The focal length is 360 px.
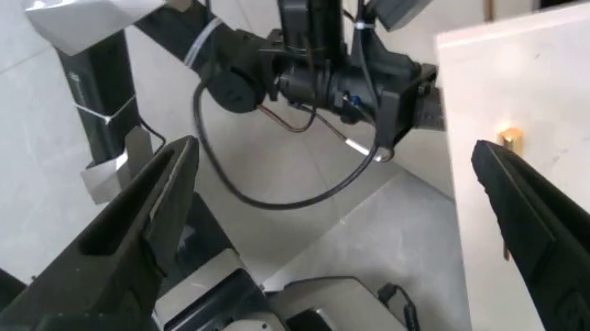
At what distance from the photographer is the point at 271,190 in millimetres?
956

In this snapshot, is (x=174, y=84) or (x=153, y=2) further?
(x=174, y=84)

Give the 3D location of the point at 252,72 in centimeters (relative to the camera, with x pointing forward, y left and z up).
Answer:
(35.9, 4.2, 9.3)

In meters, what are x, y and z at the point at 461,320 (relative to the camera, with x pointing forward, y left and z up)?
(0.798, -0.374, -0.349)

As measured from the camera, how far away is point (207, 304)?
60.4 centimetres

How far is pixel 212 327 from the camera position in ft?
1.939

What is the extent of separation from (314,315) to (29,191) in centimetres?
64.7

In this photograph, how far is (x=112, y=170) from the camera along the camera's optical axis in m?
0.517

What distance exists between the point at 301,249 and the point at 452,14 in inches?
31.92

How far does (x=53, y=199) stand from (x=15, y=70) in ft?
0.860

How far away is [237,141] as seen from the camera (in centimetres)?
83.5

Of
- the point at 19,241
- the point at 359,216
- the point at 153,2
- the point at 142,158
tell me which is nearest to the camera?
the point at 153,2

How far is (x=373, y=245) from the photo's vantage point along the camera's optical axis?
1.019m

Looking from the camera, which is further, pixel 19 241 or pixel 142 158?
pixel 19 241

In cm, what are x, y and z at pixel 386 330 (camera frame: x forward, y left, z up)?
(81.7, -20.9, -37.5)

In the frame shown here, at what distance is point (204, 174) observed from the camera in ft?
2.788

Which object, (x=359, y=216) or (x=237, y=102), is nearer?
(x=237, y=102)

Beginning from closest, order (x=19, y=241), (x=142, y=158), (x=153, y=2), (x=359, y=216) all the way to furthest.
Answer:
(x=153, y=2) < (x=142, y=158) < (x=19, y=241) < (x=359, y=216)

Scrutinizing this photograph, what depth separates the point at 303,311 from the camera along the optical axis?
0.851m

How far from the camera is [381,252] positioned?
996 millimetres

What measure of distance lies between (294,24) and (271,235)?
0.804 meters

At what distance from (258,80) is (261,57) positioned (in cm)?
2.3

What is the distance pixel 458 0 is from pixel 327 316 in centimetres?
70.9
